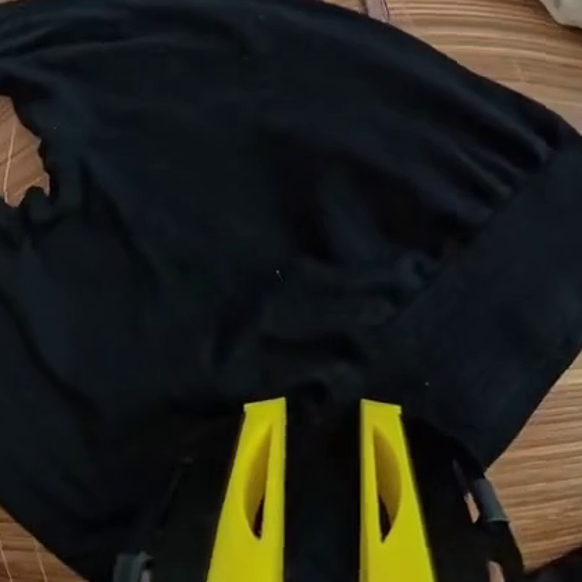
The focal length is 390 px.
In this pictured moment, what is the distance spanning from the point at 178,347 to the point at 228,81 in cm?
20.9

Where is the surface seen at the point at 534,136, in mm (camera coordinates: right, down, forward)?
(159, -119, 237)

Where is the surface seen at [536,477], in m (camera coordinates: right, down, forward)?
(0.159, 0.108, 0.196)

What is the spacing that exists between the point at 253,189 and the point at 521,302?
0.188 meters

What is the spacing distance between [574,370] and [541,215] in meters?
0.102

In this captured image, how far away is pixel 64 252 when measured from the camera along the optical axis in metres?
0.311

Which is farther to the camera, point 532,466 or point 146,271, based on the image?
point 146,271

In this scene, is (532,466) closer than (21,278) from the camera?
Yes

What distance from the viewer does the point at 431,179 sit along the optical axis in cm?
24.0

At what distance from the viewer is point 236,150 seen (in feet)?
0.935

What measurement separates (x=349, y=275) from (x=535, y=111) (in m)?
0.184

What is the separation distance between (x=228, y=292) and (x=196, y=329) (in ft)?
0.108

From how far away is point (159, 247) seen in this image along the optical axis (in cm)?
28.3

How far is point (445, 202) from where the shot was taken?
0.768 feet

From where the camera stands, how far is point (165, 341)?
264 millimetres

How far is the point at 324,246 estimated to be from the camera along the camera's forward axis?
252 millimetres

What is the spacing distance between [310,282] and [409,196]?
8.2 cm

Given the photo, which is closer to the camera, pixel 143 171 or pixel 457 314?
pixel 457 314

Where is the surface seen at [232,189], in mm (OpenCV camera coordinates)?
(-41, -73, 281)

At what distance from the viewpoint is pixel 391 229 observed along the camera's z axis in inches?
9.62

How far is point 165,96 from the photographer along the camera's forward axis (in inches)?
12.31
